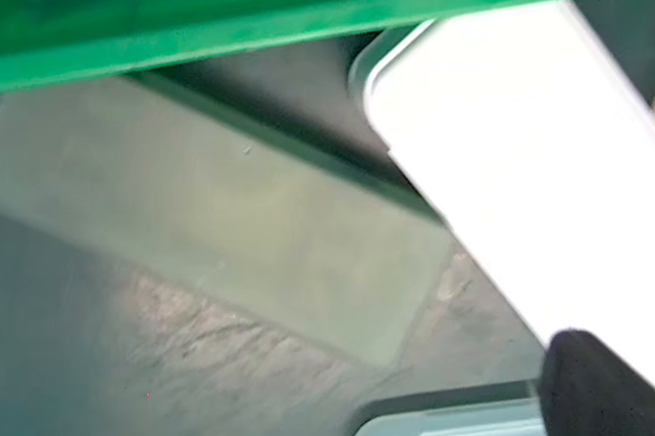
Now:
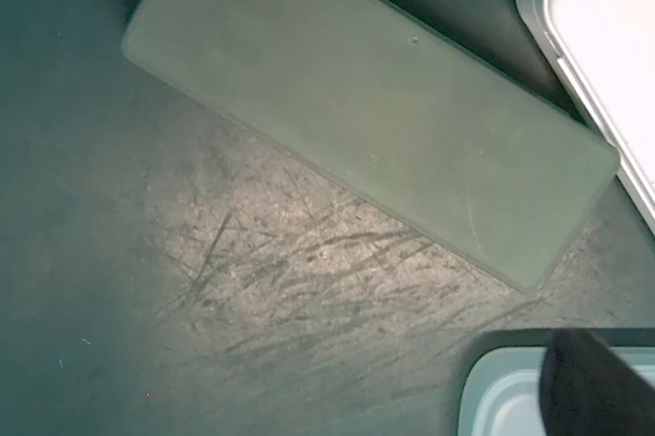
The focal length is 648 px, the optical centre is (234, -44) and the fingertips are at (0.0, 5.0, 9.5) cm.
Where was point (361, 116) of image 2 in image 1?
[206, 225]
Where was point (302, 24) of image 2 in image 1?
[138, 146]
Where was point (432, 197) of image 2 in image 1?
[282, 291]
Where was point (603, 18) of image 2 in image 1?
[424, 108]
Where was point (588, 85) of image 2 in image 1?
[416, 172]
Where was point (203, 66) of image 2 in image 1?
[47, 197]
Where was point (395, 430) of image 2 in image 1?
out of view
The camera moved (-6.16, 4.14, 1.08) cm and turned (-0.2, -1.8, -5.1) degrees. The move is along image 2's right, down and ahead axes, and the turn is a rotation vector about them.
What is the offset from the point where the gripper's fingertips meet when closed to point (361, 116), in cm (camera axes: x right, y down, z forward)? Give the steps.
In image 1: (206, 225)
Lens distortion: small
With the camera's turn undone = (206, 225) rotated by (0.2, 1.8, 5.1) degrees = (203, 219)
Shift in x = 203 - 361 = -158 px
Pixels from centre = 203 - 234 = -31 px
Depth = (focal length * move right - pixels from centre * move ahead) / shift = (648 * (-6.16) - (-31) * 1.08) / (-158) = (-3991.68 - (-33.48)) / (-158) = -3958.2 / (-158) = 25.1 cm
Right of the camera ≈ 4.9 cm
Down from the camera ≈ 5.8 cm
Offset = (right, down, depth) - fingertips = (4.9, 5.8, 25.1) - (0.0, 5.0, 9.5) = (4.9, 0.8, 15.6) cm
Between the fingers? no
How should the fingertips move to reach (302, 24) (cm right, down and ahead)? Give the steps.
In image 1: (138, 146)
Lens distortion: small
With the camera's turn undone = (138, 146) rotated by (0.2, 1.8, 5.1) degrees = (142, 134)
Shift in x = 142 - 302 = -160 px
Pixels from centre = 142 - 234 = -92 px
Depth = (focal length * move right - pixels from centre * move ahead) / shift = (648 * (-6.16) - (-92) * 1.08) / (-160) = (-3991.68 - (-99.36)) / (-160) = -3892.32 / (-160) = 24.3 cm
Right of the camera ≈ 2.6 cm
Down from the camera ≈ 2.4 cm
Offset = (right, down, depth) - fingertips = (2.6, 2.4, 24.3) - (0.0, 5.0, 9.5) = (2.6, -2.6, 14.8) cm
Between the fingers? no
